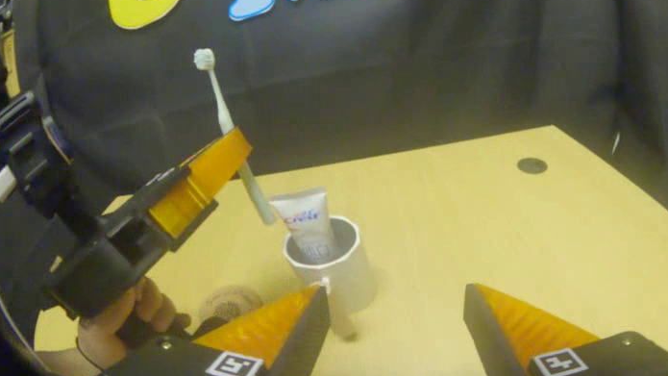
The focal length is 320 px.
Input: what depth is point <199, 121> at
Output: 68.0 cm
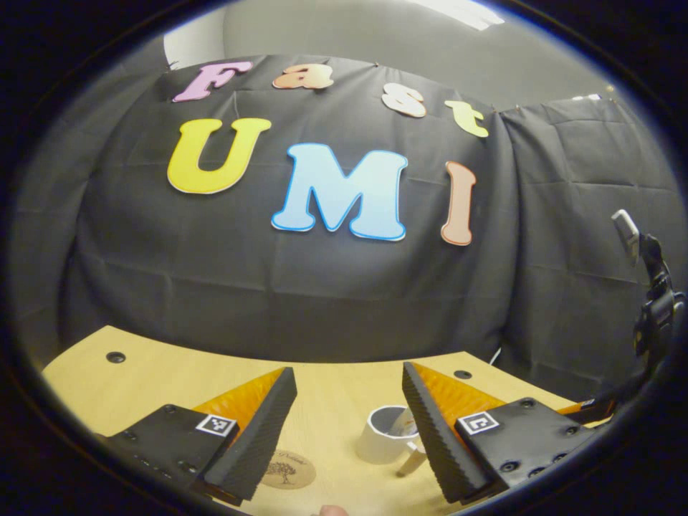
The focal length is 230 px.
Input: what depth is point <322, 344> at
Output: 67.9 cm
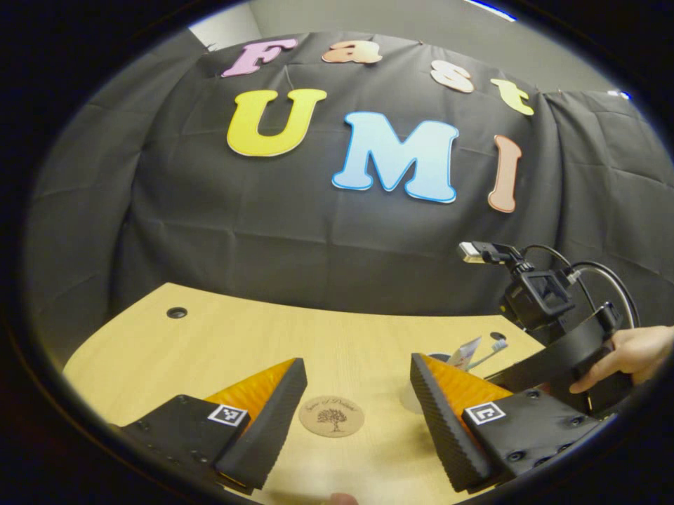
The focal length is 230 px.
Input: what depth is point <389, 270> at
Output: 73.5 cm
